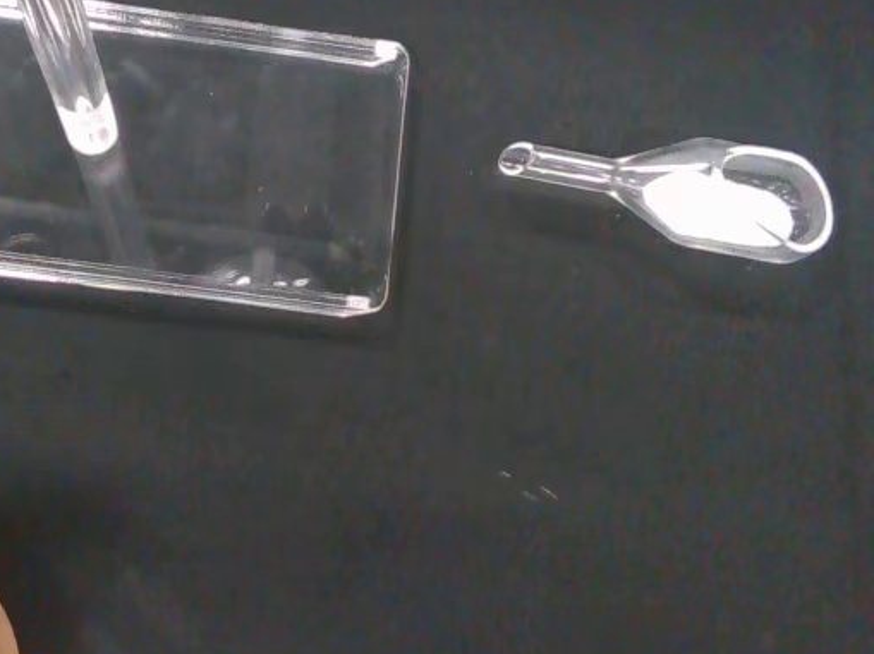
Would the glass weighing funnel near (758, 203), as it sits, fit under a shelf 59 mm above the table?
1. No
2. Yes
2
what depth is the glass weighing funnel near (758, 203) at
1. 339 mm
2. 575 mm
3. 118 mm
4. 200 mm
1
